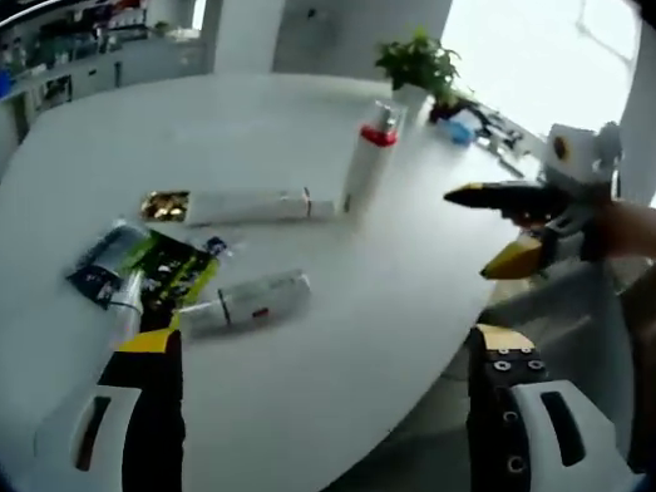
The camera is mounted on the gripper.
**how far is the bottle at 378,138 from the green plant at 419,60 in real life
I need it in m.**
It's about 0.79 metres.

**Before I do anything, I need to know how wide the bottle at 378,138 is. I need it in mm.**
Looks like 40 millimetres.

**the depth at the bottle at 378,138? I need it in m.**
I'd estimate 0.28 metres.

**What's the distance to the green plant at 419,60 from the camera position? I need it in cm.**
Somewhere near 81 centimetres.

